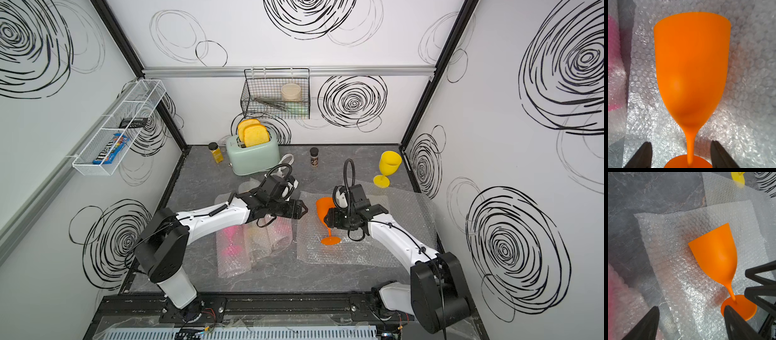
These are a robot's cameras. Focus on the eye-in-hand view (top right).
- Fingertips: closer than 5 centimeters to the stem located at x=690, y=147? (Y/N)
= Y
